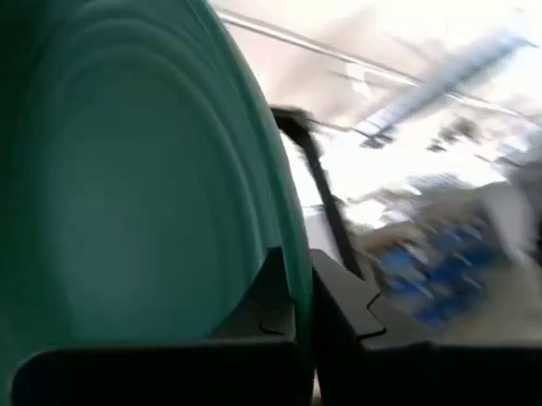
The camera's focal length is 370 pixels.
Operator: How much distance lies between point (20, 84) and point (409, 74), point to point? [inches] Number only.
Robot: 136.8
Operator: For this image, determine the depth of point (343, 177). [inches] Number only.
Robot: 147.8
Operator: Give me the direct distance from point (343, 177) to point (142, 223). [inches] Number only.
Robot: 145.1
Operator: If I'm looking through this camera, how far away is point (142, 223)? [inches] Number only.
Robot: 6.5
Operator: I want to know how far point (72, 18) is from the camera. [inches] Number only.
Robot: 6.4
